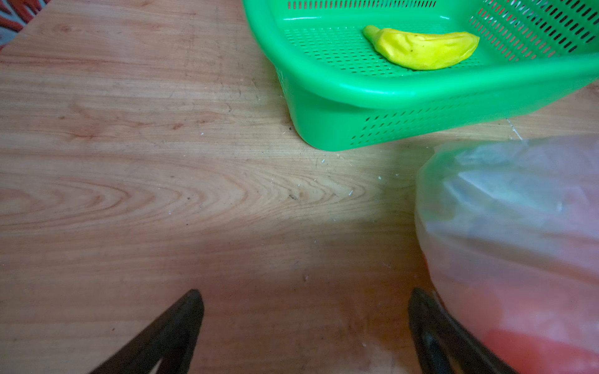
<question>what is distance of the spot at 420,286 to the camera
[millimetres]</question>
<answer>around 153 mm</answer>
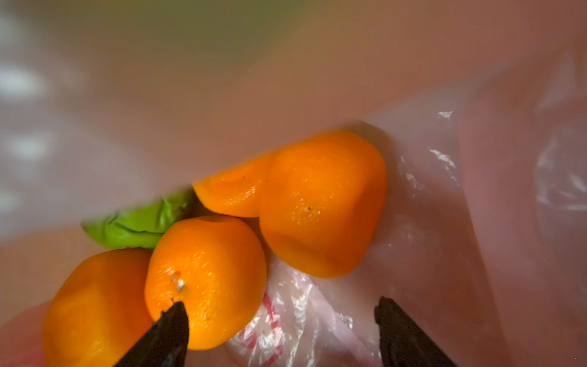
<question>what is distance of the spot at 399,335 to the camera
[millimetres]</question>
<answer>around 81 mm</answer>
